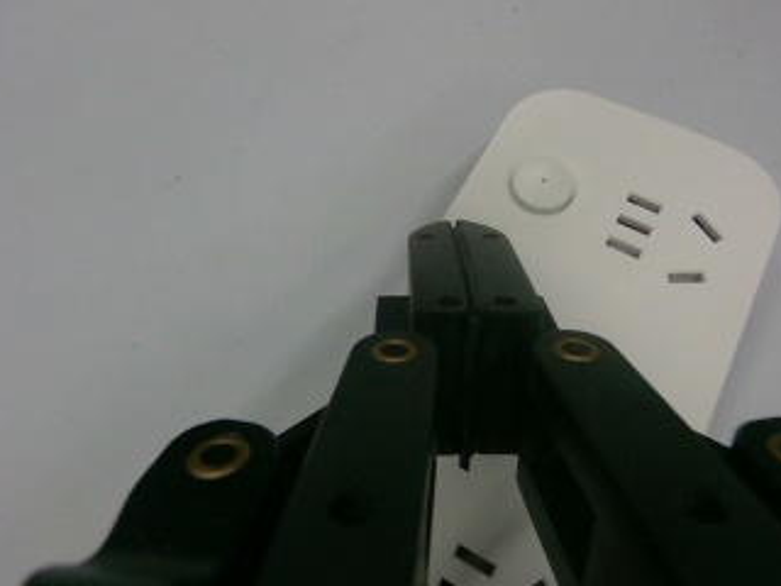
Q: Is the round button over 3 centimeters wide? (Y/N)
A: N
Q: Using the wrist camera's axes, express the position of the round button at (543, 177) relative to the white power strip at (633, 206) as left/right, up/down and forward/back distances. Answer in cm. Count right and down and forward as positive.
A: -2.1, -0.7, 0.3
